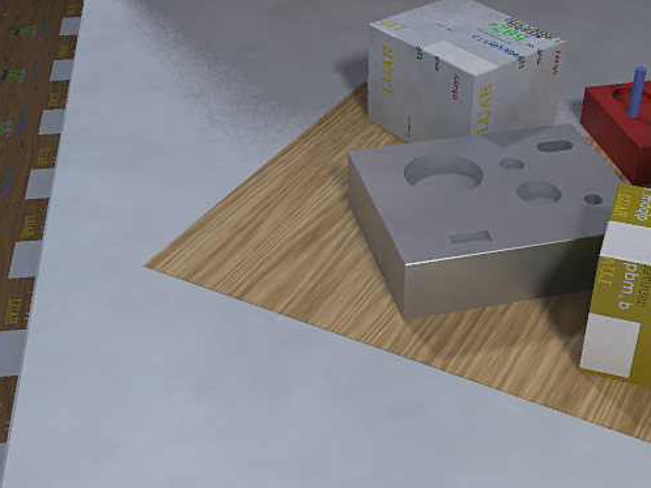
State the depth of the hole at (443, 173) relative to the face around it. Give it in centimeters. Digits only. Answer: 0.9
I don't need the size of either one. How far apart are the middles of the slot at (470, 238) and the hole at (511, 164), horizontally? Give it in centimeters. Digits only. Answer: 8.2
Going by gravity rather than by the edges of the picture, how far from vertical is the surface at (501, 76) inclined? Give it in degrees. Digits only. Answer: 0
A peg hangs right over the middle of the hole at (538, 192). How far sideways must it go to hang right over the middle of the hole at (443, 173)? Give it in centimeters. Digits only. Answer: 5.6
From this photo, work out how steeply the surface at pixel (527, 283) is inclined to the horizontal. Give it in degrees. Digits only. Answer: 90
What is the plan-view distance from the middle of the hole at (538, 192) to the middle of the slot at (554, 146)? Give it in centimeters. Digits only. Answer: 5.5
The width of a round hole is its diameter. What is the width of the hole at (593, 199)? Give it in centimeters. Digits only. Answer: 1.0
